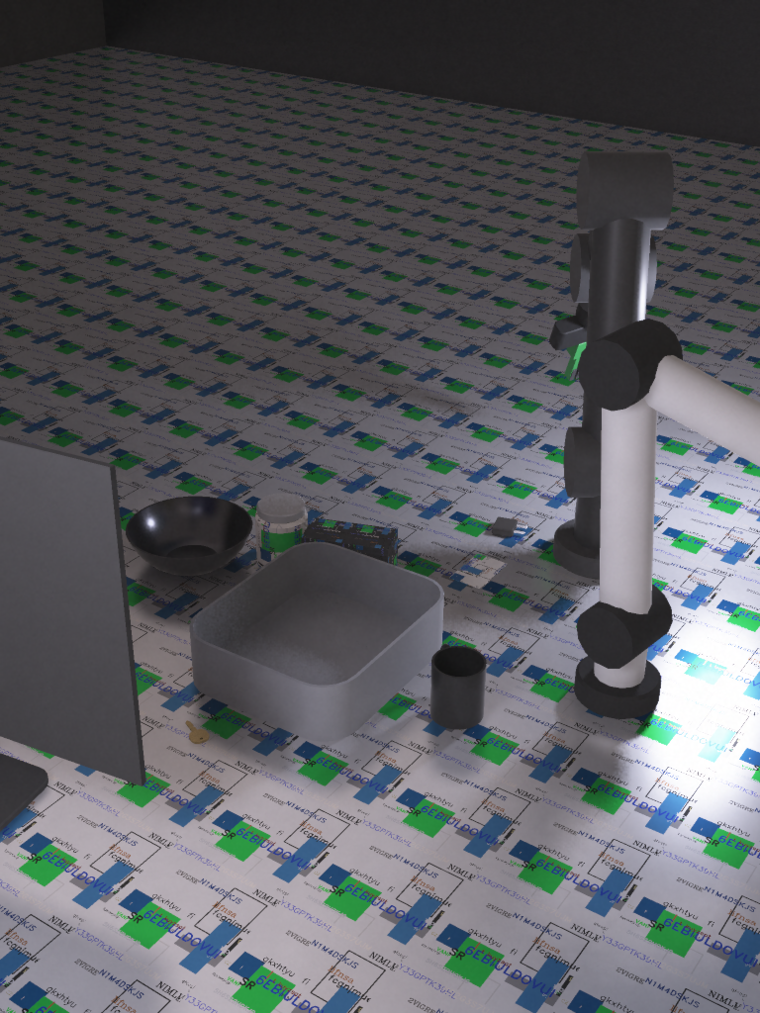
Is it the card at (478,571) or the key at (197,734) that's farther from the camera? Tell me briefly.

The card is further away.

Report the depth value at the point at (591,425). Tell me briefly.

Around 194 cm.

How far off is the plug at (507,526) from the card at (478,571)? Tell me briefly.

They're about 13 cm apart.

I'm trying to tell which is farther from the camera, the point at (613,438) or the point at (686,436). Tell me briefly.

The point at (686,436) sits farther back.

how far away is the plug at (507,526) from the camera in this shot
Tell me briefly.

Estimated at 212 cm.

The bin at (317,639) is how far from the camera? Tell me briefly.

186 cm, roughly.

